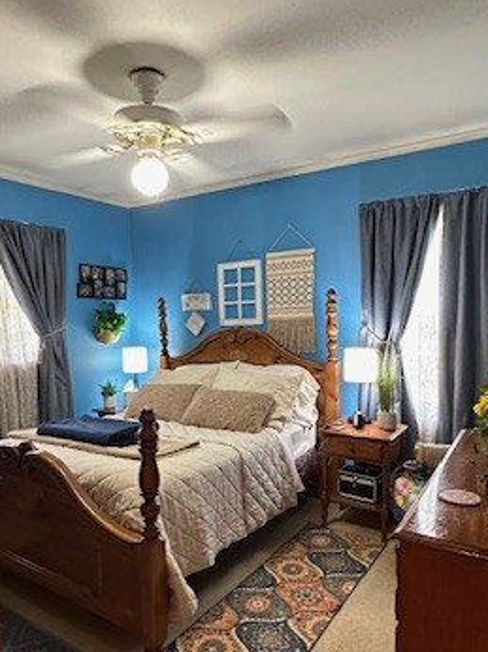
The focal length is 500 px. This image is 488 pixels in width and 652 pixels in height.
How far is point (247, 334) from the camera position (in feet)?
13.7

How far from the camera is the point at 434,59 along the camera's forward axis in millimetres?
2479

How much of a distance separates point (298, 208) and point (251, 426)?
183 cm

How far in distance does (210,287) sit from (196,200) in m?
0.79

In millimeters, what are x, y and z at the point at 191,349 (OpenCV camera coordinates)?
(-497, 237, 4571)

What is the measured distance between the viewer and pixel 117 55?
88.2 inches

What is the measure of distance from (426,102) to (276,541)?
8.86ft

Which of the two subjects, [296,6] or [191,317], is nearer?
[296,6]

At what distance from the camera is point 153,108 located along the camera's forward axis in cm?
251

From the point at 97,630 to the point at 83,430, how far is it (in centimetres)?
111

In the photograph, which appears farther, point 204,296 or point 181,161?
point 204,296

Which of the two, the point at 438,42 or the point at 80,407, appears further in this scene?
the point at 80,407

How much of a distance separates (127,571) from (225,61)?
2.27m

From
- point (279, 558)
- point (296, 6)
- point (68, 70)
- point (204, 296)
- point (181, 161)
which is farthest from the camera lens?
point (204, 296)

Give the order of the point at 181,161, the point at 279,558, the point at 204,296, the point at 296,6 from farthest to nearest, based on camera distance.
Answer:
1. the point at 204,296
2. the point at 181,161
3. the point at 279,558
4. the point at 296,6

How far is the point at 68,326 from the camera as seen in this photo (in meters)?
4.34

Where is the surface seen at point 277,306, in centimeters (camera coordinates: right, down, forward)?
(26, -14, 415)

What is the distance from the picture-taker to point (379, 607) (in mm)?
2404

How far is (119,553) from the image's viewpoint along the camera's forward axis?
1964mm

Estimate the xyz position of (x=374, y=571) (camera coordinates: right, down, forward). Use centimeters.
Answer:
(72, 138, 274)

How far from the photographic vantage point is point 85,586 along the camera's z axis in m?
2.09

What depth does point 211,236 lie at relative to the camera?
449cm

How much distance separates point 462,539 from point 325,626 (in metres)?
1.34
